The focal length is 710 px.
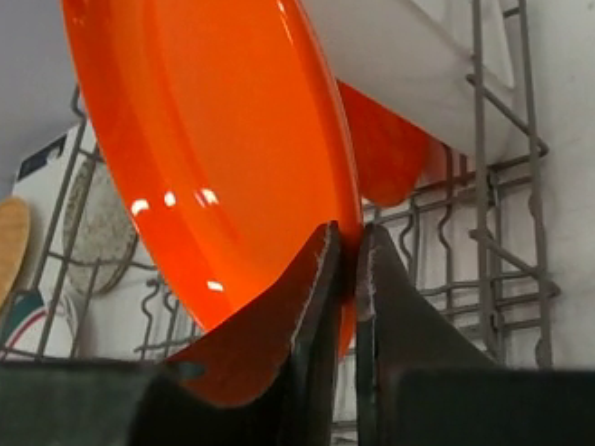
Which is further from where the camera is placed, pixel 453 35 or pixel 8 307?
pixel 8 307

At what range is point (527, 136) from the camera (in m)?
0.378

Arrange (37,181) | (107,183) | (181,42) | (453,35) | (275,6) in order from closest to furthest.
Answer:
(275,6), (181,42), (453,35), (107,183), (37,181)

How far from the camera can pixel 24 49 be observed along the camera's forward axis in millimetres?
783

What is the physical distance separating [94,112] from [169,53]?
0.039 metres

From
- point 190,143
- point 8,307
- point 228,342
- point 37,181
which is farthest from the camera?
point 37,181

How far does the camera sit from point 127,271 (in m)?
0.677

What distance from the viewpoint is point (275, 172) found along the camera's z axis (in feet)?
0.633

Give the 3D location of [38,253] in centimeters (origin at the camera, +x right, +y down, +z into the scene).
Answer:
(-28.3, 3.2, 82.5)

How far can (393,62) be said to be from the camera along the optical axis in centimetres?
30.1

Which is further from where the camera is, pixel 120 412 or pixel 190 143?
pixel 190 143

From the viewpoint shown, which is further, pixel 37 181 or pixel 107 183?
pixel 37 181

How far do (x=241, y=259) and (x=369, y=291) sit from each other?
0.407 ft

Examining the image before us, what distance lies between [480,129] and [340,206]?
0.213 m

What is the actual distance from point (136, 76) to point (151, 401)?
213 mm

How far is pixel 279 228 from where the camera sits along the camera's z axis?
0.201m

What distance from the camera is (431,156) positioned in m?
0.456

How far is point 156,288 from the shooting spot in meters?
0.628

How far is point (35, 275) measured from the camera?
2.489 ft

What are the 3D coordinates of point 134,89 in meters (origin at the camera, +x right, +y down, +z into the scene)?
(-0.053, -0.044, 0.238)

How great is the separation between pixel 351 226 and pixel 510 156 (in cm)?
30.0

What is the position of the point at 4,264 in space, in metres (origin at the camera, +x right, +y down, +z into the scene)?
(-0.334, 0.046, 0.862)

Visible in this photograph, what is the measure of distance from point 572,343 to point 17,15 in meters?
0.633
